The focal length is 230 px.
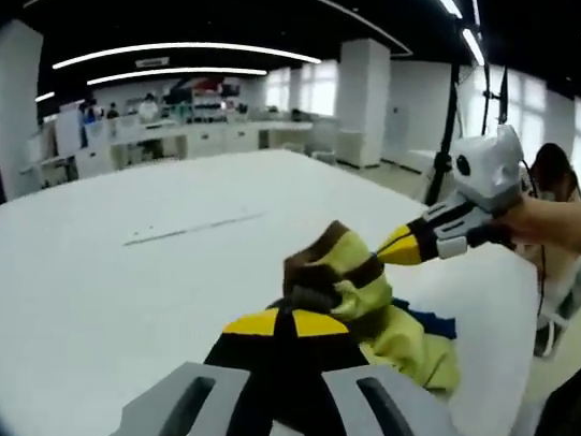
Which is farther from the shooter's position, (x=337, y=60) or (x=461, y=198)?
(x=337, y=60)

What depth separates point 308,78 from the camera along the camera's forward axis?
5.00 meters

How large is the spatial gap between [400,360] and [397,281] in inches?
6.54

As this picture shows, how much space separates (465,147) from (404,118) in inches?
194.19

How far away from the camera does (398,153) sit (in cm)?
438.3

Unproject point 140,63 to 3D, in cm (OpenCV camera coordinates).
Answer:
(-380.3, -391.7, 384.2)

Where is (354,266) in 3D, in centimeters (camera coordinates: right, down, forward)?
(4.5, 3.4, 15.3)

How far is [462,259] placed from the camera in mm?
355

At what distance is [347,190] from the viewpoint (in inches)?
25.23

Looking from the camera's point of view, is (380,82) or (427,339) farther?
(380,82)

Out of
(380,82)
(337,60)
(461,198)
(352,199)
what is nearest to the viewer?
(461,198)

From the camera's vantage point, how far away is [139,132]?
5.726ft

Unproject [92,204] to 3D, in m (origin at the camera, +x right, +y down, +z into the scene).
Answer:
(-0.536, -0.033, 0.446)

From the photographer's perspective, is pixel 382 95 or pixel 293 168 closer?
pixel 293 168

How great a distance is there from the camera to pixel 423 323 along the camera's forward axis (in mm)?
205

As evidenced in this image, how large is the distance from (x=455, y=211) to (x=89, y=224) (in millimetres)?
650

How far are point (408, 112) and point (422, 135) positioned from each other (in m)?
0.59

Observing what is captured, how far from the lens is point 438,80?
10.419 feet

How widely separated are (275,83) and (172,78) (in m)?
2.85

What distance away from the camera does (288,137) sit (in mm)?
3407

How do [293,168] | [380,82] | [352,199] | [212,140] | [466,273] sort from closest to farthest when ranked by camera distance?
1. [466,273]
2. [352,199]
3. [293,168]
4. [212,140]
5. [380,82]

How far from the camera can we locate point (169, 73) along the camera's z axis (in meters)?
4.42

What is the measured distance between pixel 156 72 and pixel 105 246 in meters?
6.25
